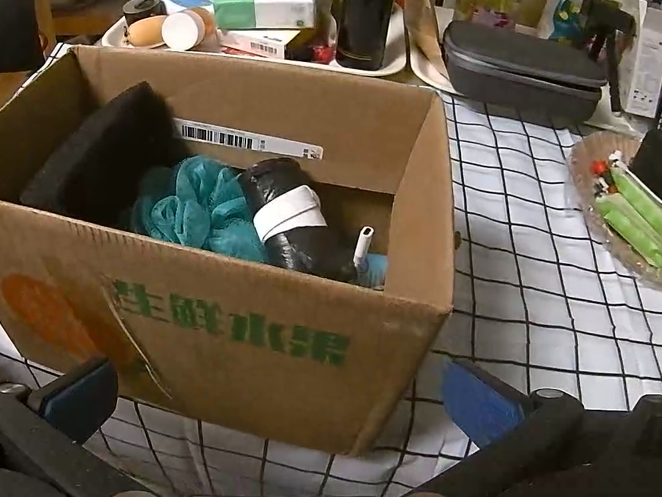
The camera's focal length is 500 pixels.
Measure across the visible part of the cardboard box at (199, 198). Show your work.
Physical size ≈ 22.2 cm
Edges: (160, 406), (226, 58)
Apparent size = sqrt((226 - 160)^2 + (406 - 58)^2) = 354 px
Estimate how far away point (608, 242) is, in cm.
41.9
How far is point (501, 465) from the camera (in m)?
0.065
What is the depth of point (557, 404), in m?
0.084
